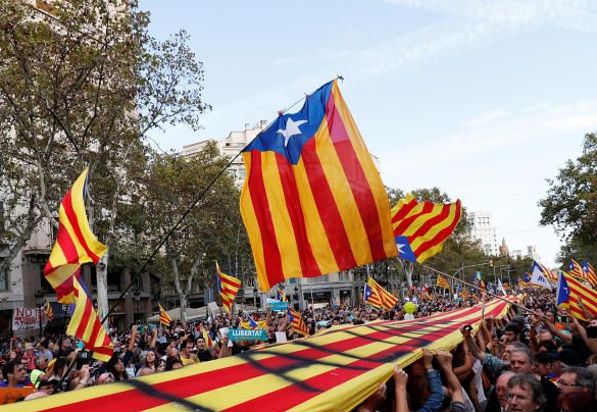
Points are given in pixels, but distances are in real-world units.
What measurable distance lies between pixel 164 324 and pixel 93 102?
8.71 m

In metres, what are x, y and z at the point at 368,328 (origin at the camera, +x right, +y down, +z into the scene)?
(0.91, 1.63, 7.51)

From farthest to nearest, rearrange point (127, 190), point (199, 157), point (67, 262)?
point (199, 157) → point (127, 190) → point (67, 262)

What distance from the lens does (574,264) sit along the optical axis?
20.5 m

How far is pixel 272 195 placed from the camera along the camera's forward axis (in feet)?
21.6

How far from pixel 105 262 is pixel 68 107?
5.63m

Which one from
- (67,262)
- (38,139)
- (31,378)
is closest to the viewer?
(67,262)

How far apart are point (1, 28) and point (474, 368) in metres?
16.8

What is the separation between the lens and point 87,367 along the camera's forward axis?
872 cm

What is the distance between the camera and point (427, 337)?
6.75 m

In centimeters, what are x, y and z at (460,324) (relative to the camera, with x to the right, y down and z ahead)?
(242, 181, 878)

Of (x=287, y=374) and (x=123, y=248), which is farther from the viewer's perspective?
(x=123, y=248)

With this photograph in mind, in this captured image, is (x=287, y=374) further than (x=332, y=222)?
No

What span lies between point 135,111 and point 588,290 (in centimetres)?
1706

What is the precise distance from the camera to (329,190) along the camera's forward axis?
260 inches

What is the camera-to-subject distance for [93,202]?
2491 cm

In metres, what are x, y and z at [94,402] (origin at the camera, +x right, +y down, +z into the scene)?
(-1.17, 1.13, 3.03)

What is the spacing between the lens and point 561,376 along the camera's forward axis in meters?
5.42

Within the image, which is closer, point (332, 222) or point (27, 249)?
point (332, 222)

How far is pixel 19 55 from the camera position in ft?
57.2

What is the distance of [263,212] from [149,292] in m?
44.3

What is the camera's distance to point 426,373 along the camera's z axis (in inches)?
200

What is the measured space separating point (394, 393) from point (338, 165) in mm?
2744
